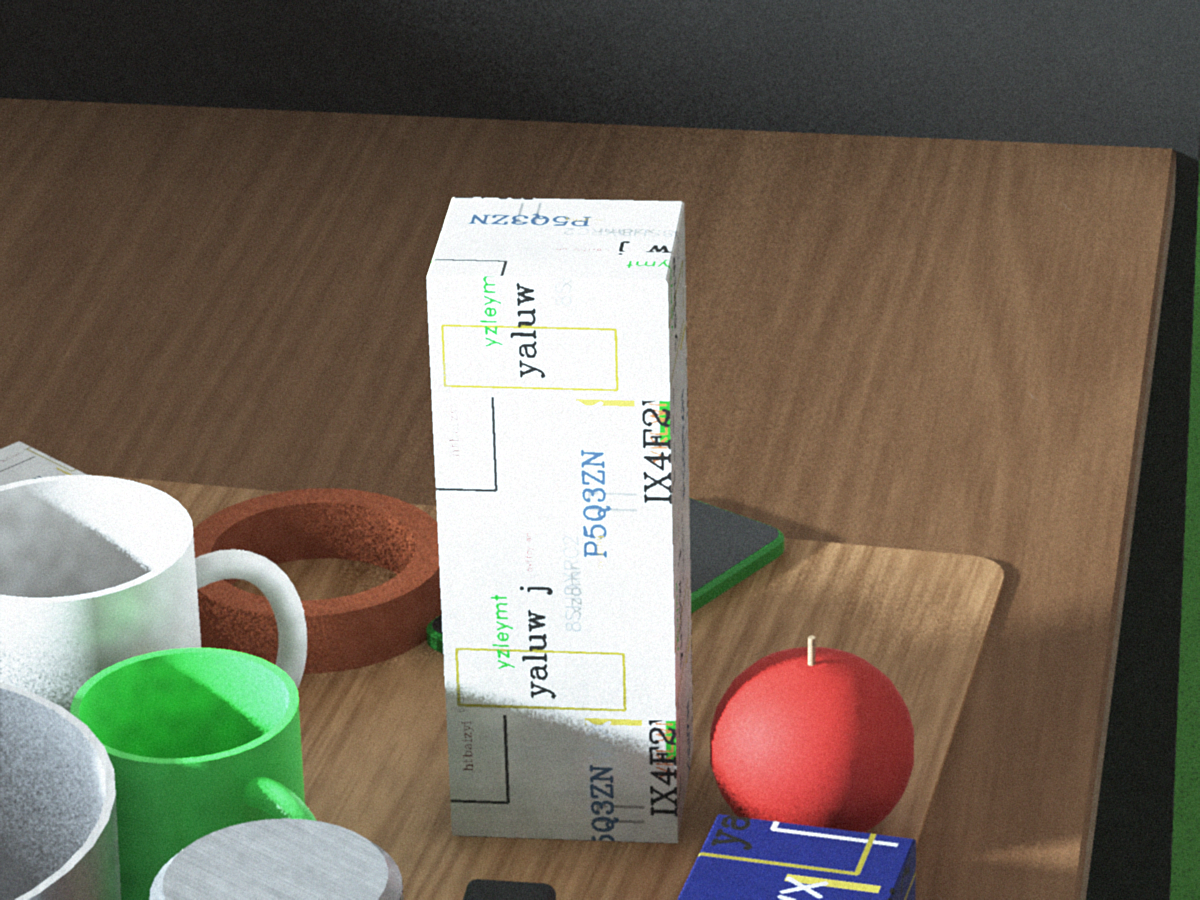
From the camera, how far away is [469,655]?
4.951ft

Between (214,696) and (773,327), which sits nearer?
(214,696)

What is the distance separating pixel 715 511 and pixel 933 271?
256 millimetres

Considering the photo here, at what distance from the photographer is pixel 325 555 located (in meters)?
1.721

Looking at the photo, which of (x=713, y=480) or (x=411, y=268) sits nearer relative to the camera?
(x=713, y=480)

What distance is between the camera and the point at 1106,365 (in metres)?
1.859

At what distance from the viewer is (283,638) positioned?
1.550 meters

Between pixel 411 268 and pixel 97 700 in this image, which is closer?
pixel 97 700

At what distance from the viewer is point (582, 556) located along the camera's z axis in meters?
1.487

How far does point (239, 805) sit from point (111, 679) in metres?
0.071

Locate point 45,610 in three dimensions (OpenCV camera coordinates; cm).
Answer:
(-18.1, 5.2, 147.9)

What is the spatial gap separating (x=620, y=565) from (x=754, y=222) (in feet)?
1.734

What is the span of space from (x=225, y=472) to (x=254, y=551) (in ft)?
0.294

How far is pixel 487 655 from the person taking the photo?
1508 mm

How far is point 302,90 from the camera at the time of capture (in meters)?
2.113

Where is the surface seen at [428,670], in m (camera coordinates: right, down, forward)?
(-0.062, 0.080, 1.644)

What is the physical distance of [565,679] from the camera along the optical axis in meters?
1.509
